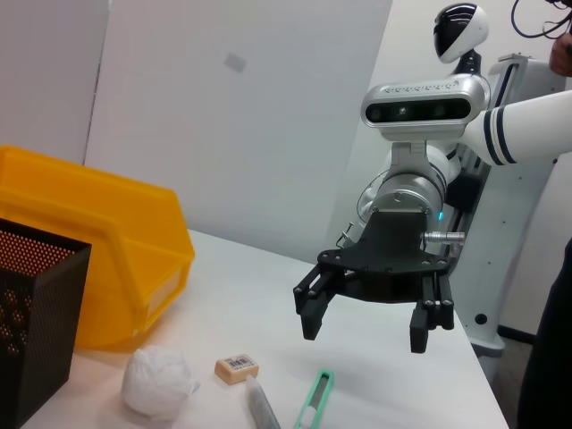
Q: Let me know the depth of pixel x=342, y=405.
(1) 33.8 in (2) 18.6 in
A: (2)
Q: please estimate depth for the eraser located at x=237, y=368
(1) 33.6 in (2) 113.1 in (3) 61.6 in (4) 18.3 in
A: (4)
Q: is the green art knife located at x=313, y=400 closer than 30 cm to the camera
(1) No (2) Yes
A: (1)
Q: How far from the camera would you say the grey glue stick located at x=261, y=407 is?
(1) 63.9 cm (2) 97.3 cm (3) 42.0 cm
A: (3)
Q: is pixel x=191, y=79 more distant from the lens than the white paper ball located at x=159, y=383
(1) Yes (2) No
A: (1)
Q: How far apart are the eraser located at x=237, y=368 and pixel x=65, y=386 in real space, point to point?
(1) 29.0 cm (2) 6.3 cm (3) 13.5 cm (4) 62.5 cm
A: (3)
